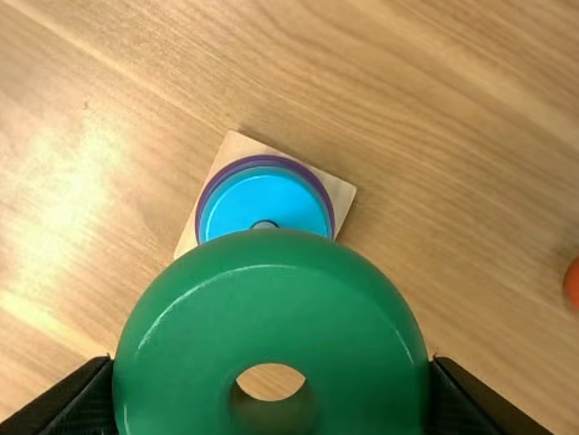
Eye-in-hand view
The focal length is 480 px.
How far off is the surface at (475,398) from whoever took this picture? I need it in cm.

Around 7.6 cm

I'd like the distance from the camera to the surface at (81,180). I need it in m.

Around 0.294 m

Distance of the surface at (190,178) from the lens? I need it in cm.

Around 29.7 cm

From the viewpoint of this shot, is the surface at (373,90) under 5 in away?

Nope

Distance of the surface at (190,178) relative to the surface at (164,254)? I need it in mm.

Around 51 mm

